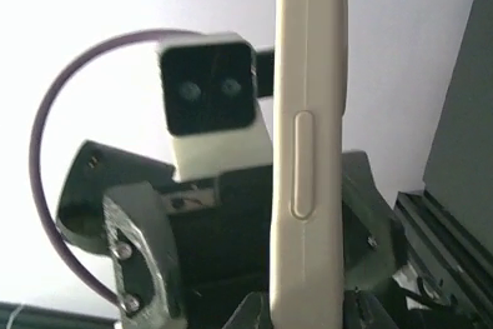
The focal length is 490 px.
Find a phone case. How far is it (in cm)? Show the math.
Location: (307, 283)
Edge pixels: (274, 171), (340, 172)
Size in pixels = sqrt((340 - 274)**2 + (172 - 171)**2) = 66 px
Real size ~ 1.1 cm
Distance = focal length * real size / size in pixels = 490 * 1.1 / 66 = 8.2 cm
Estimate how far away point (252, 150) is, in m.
0.23
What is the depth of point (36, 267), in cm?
70.0
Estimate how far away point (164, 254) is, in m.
0.15
